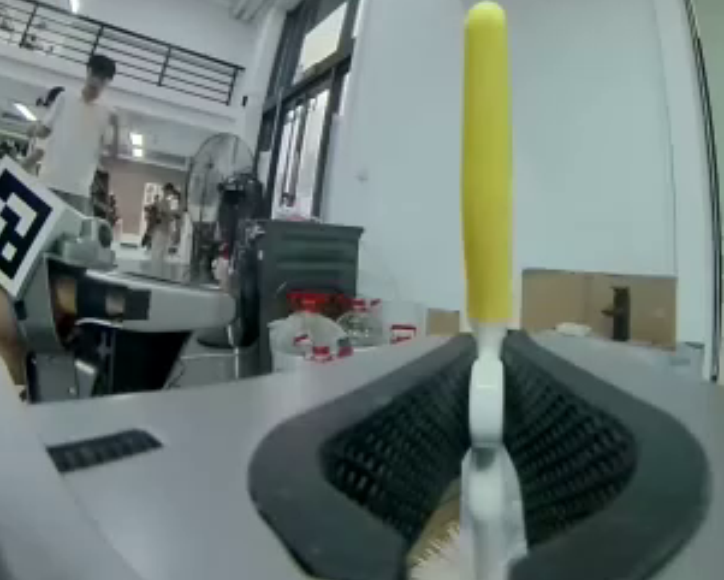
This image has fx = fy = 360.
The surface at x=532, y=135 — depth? 52.3 inches.
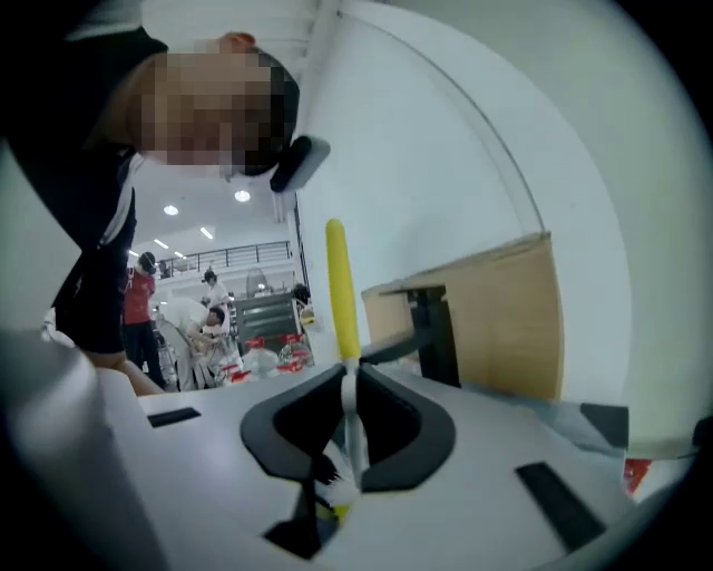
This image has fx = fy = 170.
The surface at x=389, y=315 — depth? 20.5 inches.
